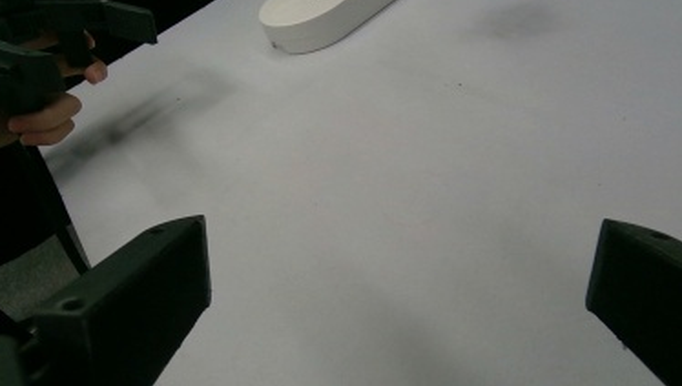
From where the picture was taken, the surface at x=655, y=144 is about 8 inches away.
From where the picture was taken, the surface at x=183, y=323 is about 3 inches away.
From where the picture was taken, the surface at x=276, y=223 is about 10 inches away.
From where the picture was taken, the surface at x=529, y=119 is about 9 inches away.
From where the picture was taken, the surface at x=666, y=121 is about 8 inches away.
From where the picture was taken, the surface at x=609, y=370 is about 6 inches away.
